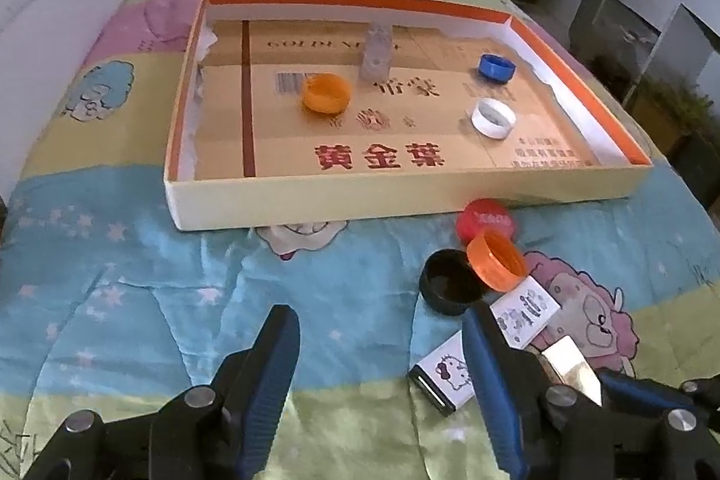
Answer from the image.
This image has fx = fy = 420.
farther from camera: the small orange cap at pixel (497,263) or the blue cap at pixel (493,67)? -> blue cap
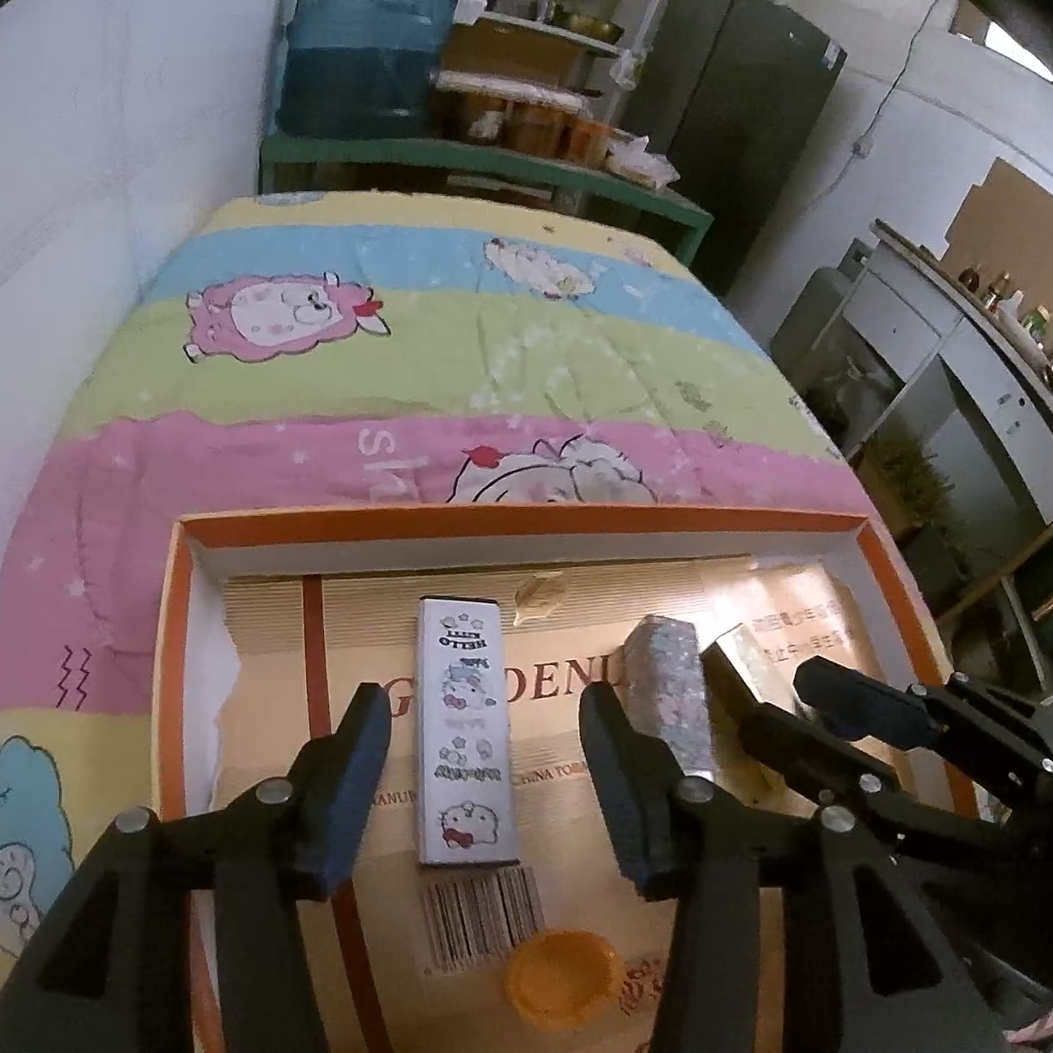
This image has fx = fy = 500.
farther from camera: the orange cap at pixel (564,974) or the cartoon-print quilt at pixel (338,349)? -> cartoon-print quilt
